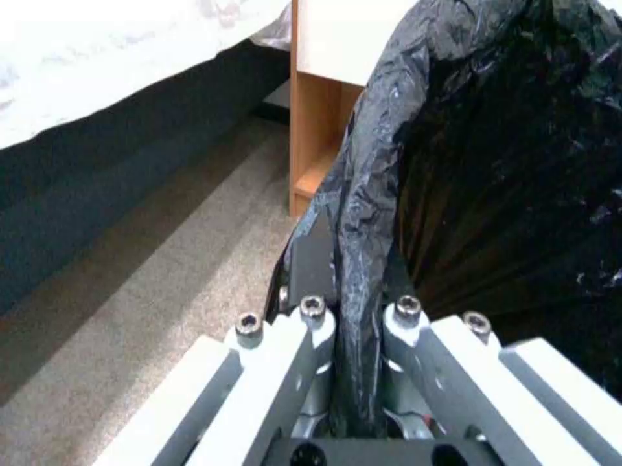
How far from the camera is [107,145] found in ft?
1.38

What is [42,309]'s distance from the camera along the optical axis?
1.945ft

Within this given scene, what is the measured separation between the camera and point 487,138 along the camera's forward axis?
0.16 meters

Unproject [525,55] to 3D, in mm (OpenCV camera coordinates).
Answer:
(98, -61, 141)

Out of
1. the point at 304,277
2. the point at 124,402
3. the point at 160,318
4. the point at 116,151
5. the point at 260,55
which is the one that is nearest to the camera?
the point at 304,277

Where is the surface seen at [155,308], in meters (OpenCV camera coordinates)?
(-0.300, 0.110, 0.612)

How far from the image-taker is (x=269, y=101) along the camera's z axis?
1.18 meters

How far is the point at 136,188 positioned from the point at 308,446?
1.671 feet

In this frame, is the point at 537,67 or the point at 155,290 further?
the point at 155,290

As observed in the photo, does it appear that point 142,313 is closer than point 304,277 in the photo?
No

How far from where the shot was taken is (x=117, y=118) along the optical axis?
1.384 feet

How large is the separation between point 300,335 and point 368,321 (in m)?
0.02

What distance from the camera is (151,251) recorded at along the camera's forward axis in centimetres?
70.8

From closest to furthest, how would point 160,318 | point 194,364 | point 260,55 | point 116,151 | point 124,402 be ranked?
1. point 194,364
2. point 116,151
3. point 124,402
4. point 160,318
5. point 260,55

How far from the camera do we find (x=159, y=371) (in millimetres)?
530

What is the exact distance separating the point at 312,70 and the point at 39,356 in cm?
62.5

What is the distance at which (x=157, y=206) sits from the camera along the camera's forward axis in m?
0.81

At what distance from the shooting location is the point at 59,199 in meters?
0.38

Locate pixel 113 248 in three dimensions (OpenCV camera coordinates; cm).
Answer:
(-44.3, 2.6, 70.6)

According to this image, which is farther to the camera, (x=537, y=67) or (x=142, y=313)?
(x=142, y=313)

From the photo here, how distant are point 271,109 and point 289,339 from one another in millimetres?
1168

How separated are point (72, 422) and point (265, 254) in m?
0.40

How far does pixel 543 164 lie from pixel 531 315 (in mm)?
81
